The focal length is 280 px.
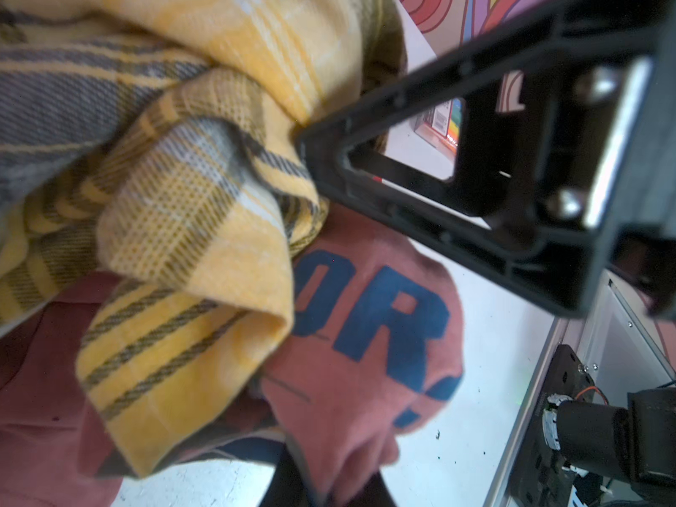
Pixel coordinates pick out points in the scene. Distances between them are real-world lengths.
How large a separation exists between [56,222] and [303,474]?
0.094m

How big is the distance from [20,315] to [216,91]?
3.99 inches

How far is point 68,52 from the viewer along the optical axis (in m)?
0.058

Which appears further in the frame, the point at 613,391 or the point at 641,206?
the point at 613,391

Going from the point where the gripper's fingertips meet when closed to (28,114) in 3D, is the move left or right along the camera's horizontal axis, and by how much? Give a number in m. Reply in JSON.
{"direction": "left", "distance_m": 0.058}

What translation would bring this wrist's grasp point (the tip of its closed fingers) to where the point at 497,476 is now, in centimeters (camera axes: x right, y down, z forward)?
(16.5, 16.0, 20.3)

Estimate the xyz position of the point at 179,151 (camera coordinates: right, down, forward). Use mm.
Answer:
(-36, -21, 61)

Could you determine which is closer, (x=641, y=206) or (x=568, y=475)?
(x=641, y=206)

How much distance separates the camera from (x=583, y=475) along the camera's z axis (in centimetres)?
34.9

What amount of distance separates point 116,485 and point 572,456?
410 millimetres

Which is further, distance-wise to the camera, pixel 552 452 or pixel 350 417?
pixel 552 452

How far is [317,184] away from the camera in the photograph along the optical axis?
88 millimetres

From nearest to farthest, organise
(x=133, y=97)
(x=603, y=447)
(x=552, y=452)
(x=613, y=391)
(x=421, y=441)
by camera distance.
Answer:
(x=133, y=97)
(x=421, y=441)
(x=603, y=447)
(x=552, y=452)
(x=613, y=391)

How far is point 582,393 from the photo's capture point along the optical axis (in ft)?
1.256

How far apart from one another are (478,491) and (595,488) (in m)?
0.189

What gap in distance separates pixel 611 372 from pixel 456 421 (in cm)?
31.9

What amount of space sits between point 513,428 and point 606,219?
0.347 meters

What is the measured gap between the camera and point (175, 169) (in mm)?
61

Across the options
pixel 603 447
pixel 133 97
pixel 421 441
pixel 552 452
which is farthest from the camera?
pixel 552 452

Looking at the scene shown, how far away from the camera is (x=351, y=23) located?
87mm

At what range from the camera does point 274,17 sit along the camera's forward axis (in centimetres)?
7.4

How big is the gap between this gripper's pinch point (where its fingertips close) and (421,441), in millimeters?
220

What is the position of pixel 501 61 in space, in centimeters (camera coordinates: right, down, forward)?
(3.7, -4.1, 6.7)

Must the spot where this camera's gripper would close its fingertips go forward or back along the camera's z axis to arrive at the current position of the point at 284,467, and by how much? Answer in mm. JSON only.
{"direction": "back", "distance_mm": 30}

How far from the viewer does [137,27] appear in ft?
0.214

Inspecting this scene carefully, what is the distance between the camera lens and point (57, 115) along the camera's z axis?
0.057 metres

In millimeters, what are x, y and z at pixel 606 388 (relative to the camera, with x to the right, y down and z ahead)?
(376, 177, 423)
